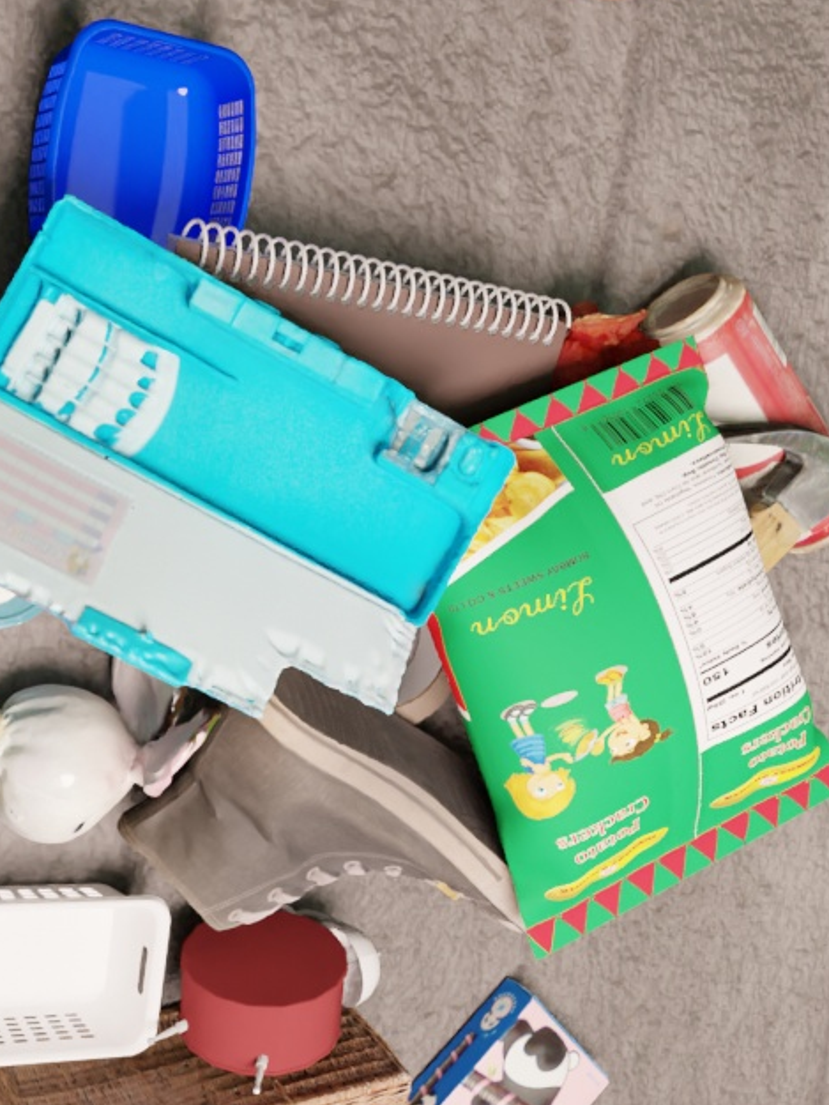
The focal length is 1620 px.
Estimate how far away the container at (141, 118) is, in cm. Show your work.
Endpoints: (32, 137), (255, 137)
Actual size ≈ 10.3 cm
Apparent size = 255 − 32 = 223 px
Depth = focal length × actual size / apparent size = 1620 × 10.3 / 223 = 74.8 cm
